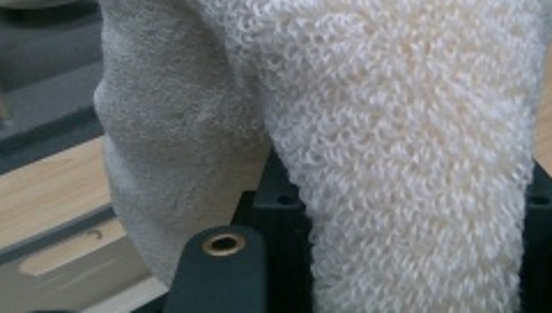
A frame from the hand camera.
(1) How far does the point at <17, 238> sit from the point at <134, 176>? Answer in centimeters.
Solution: 38.4
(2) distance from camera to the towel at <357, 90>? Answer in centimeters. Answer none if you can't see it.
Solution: 6.7
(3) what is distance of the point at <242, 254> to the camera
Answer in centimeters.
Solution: 7.0
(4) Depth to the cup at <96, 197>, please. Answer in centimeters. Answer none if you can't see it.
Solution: none
